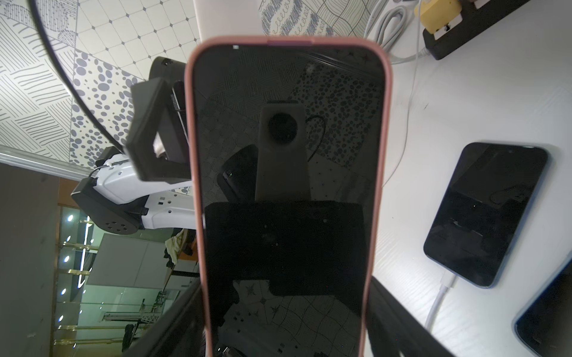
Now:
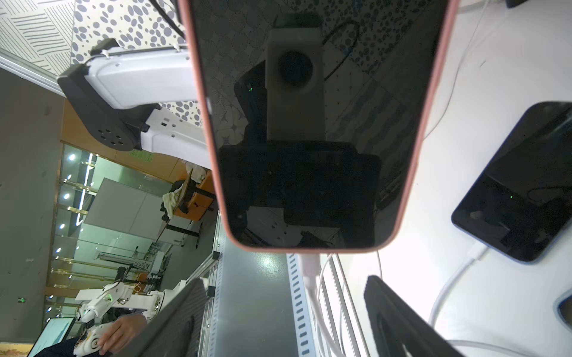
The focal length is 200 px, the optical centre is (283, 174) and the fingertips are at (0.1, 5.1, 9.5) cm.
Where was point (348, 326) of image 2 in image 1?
out of view
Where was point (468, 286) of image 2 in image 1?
[446, 314]
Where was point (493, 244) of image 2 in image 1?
[458, 270]
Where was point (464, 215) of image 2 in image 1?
[435, 241]
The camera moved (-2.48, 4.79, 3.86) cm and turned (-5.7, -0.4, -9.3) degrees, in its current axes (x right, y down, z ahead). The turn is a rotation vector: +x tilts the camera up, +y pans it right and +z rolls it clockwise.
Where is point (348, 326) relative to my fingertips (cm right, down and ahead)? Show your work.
Match in image 1: out of view, so can't triangulate
Estimated depth ≈ 28.7 cm
Right of the camera ≈ 9.4 cm
Down from the camera ≈ 20.3 cm
Offset = (right, down, depth) - fingertips = (9.4, 20.3, 28.7) - (0.1, 5.1, 9.5) = (9.3, 15.2, 19.2) cm
If I closed now, would that point be between the fingertips? no
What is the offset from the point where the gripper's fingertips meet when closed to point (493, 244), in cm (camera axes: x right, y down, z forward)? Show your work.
Match in image 1: (458, 270)
Lens distortion: small
Corrected for the turn = (458, 270) rotated by (5.7, 0.4, 9.3) degrees = (437, 273)
Disparity in x = 437 - 493 = -56 px
Pixels from centre = 437 - 283 = 154 px
Depth = (focal length * move right - pixels from centre * move ahead) / disparity = (200 * (-2.48) - 154 * 3.86) / (-56) = (-496 - 594.44) / (-56) = -1090.44 / (-56) = 19.5 cm
Right of the camera ≈ 20.5 cm
Down from the camera ≈ 6.3 cm
Offset = (right, down, depth) - fingertips = (20.5, 6.3, 19.5) - (0.1, 5.1, 9.5) = (20.4, 1.2, 10.0) cm
If I closed now, would that point be between the fingertips? no
